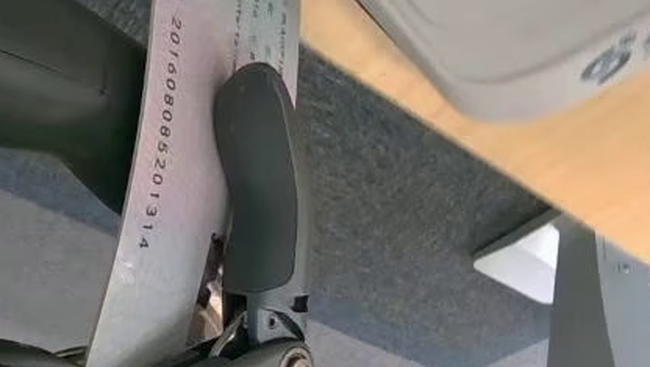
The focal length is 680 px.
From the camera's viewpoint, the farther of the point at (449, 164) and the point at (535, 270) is the point at (535, 270).
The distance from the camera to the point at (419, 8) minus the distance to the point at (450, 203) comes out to -1.29m.
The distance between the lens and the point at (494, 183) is 1.38m.
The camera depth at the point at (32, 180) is 1.27m.
